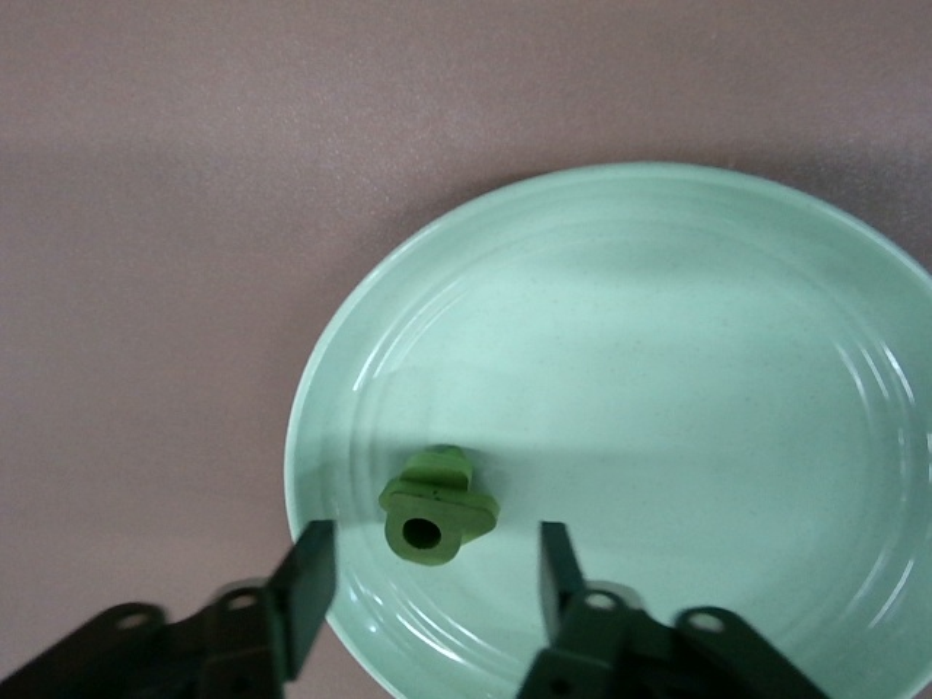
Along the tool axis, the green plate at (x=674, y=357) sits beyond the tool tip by nine millimetres.
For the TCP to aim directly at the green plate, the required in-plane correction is seventy-one millimetres right and sixty-one millimetres up.
